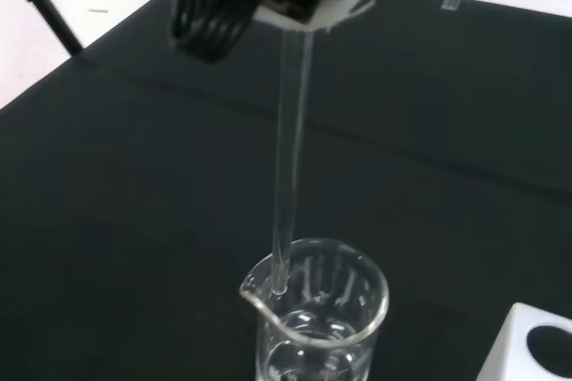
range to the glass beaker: 354 millimetres
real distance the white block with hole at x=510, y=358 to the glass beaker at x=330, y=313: 98 millimetres
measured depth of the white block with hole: 298 millimetres
